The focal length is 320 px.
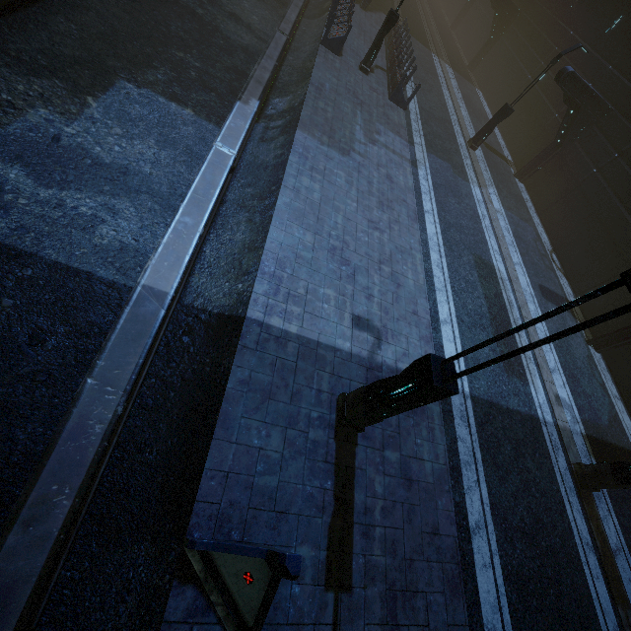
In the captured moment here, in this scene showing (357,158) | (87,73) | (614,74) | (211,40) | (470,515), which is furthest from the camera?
(614,74)

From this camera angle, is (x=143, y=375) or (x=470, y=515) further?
(x=470, y=515)

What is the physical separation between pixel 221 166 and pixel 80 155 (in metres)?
3.17

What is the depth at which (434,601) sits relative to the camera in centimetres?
530

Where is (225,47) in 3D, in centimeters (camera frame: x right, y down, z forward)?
(-366, -1087, 1281)

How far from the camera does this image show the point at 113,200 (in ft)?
23.7

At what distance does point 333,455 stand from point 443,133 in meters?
18.3

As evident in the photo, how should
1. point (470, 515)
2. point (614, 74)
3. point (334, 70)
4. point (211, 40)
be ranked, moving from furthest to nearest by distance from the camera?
point (614, 74)
point (334, 70)
point (211, 40)
point (470, 515)

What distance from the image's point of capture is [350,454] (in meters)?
5.84

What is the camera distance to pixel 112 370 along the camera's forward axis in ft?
16.4

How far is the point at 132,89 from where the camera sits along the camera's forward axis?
921cm

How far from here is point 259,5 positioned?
16516 millimetres

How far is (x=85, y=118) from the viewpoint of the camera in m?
7.93

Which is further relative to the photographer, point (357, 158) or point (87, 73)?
point (357, 158)

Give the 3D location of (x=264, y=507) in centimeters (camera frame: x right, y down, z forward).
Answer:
(-77, 290, 478)

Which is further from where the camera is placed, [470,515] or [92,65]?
[92,65]

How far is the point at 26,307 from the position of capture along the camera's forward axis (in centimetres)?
548

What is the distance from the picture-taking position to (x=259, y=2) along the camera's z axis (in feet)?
54.8

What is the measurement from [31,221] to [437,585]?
10.1 metres

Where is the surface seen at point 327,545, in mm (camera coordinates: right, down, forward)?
(193, 3603, 4938)

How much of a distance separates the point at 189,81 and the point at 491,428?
1410 cm

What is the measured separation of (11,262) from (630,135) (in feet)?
78.4

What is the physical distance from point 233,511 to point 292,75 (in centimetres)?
1626
